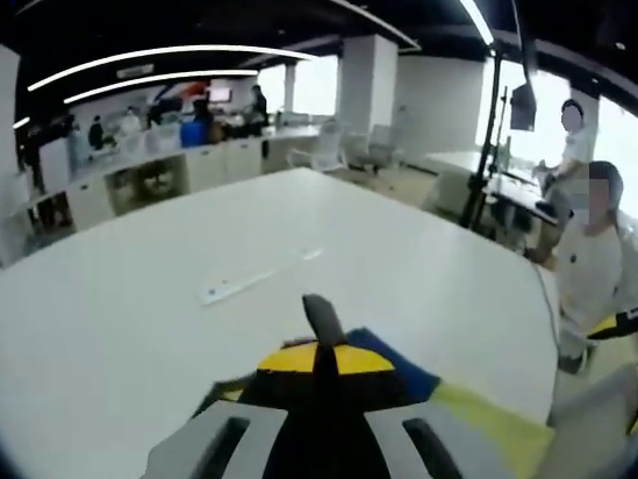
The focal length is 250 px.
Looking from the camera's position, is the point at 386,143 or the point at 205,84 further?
the point at 205,84

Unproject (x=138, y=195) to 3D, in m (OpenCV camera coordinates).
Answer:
(-2.648, -0.637, 2.876)

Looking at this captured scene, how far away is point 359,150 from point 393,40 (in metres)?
2.49

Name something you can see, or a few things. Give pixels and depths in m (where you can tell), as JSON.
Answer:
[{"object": "pale strip", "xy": [255, 279], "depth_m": 0.463}, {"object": "seated person", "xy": [593, 265]}]

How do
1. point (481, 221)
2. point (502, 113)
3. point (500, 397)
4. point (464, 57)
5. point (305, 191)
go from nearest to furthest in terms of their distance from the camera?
point (500, 397) → point (305, 191) → point (502, 113) → point (481, 221) → point (464, 57)

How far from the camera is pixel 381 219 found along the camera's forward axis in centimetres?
72.9

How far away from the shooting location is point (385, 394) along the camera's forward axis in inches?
2.48

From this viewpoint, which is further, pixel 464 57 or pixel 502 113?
pixel 464 57

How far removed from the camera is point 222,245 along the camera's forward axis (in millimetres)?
560

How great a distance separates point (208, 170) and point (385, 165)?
241.2 cm

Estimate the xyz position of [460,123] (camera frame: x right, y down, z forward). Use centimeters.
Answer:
(264.9, -217.1, 369.9)

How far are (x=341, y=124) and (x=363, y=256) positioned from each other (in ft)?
6.97

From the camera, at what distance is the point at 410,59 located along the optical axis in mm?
3809

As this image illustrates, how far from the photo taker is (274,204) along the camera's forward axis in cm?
79.4

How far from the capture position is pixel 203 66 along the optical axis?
5202mm

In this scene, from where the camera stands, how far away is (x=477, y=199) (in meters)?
0.82

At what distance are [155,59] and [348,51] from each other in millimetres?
4403

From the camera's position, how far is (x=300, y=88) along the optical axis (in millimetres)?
6008
